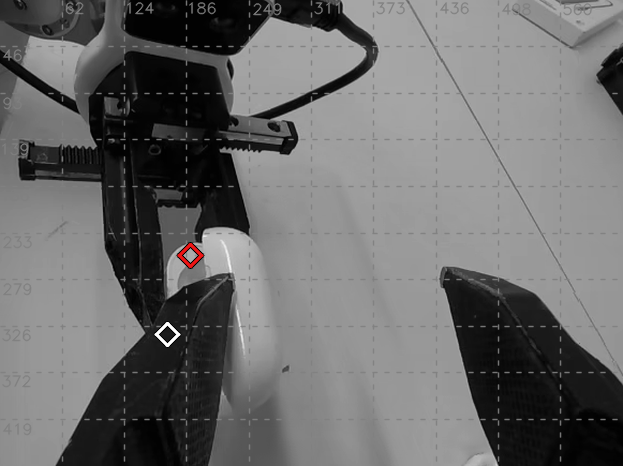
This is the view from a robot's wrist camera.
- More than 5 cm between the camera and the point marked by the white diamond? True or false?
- true
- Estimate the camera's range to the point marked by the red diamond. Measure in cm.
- 12.2 cm
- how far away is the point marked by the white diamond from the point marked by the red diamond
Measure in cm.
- 5.4 cm
